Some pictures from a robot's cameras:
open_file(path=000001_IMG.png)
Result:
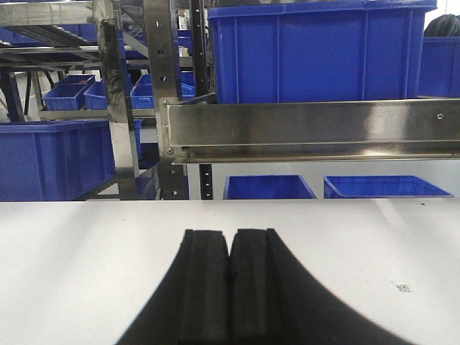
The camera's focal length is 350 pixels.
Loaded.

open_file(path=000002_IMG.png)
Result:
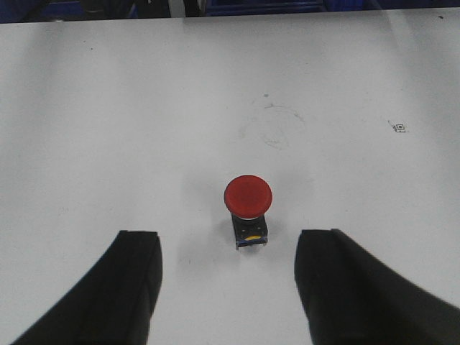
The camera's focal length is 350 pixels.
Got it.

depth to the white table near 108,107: 43.6cm
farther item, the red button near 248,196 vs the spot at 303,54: the spot at 303,54
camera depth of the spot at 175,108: 43.4cm
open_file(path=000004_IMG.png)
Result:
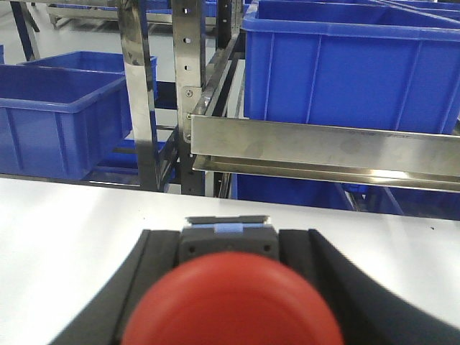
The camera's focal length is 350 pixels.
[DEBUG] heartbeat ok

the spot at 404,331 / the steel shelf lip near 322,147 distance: 52.1cm
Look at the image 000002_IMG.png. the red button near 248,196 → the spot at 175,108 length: 19.6cm
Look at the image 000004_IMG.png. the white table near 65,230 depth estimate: 59.3cm
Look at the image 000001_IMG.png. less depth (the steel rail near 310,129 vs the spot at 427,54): the steel rail near 310,129
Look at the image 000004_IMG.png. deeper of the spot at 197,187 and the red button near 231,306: the spot at 197,187
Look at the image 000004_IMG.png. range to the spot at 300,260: 10.7cm
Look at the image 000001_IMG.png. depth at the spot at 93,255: 49.2cm
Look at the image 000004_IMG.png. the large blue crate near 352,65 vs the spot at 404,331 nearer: the spot at 404,331
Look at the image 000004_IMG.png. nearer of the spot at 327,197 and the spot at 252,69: the spot at 252,69
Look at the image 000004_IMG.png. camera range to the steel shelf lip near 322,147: 57.1cm
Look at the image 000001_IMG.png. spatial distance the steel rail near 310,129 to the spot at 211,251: 51.6cm
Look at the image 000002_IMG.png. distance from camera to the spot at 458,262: 33.0cm
